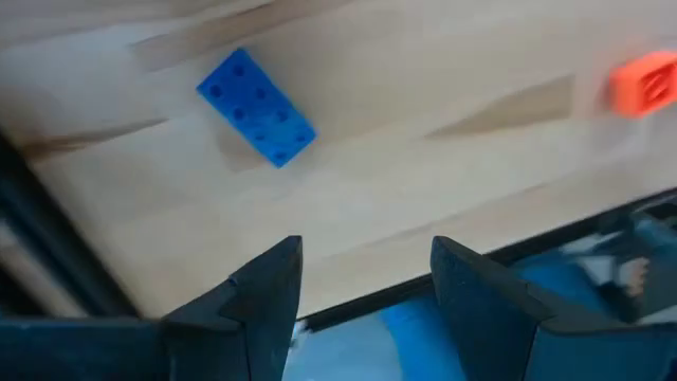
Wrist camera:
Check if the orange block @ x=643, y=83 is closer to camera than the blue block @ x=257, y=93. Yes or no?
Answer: No
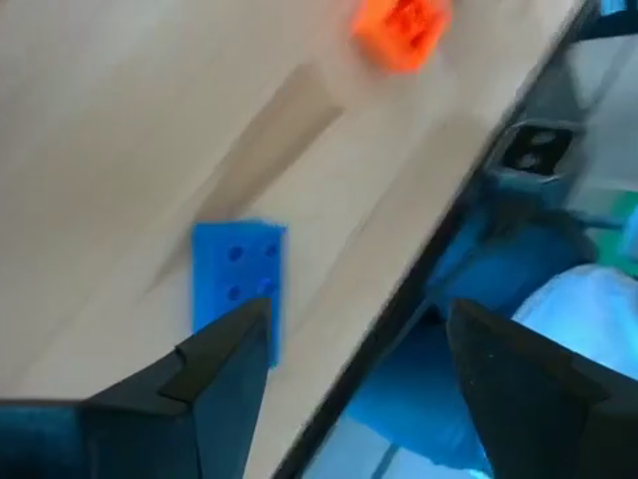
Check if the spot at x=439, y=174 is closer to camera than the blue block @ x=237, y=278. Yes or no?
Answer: No
